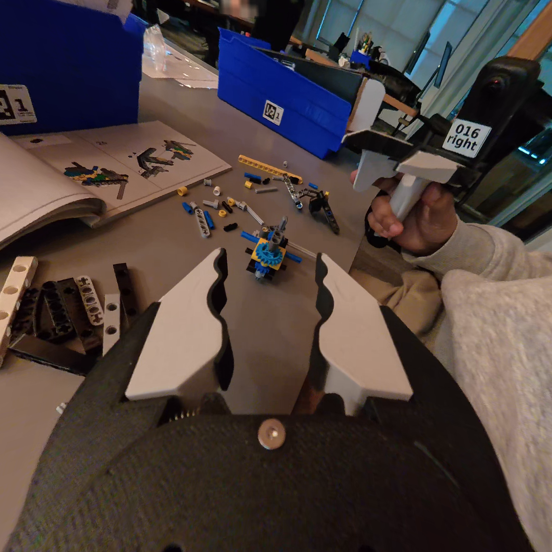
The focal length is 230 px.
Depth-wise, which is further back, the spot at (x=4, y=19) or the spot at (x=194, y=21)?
the spot at (x=194, y=21)

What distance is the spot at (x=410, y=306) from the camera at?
~10.0 in

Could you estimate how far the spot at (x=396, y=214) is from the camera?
~10.0 in

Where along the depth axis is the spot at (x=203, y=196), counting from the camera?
~10.2 in

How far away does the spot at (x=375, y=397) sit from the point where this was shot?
~2.4 in

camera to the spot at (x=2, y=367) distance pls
~4.5 in

